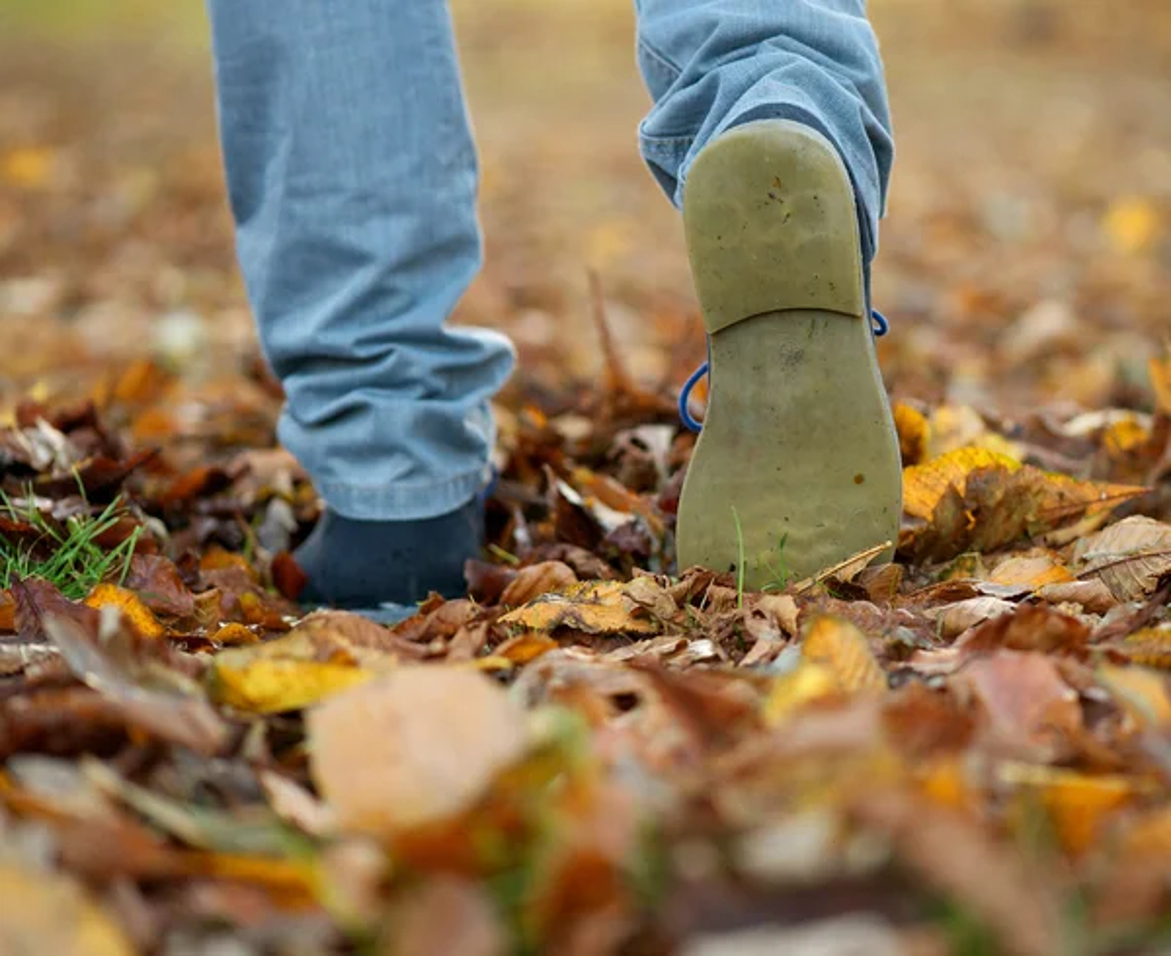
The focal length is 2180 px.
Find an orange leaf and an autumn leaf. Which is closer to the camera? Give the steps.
Orange leaf: at (127, 609), depth ≈ 101.8 cm
Autumn leaf: at (992, 502), depth ≈ 112.7 cm
Comparison: 101.8 < 112.7
Closer: orange leaf
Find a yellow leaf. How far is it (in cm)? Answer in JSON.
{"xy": [414, 748], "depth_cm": 78.6}
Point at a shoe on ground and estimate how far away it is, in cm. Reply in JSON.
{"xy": [783, 365], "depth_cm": 104.1}
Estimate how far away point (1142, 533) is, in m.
1.075
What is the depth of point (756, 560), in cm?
106.4
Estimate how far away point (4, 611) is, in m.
0.995
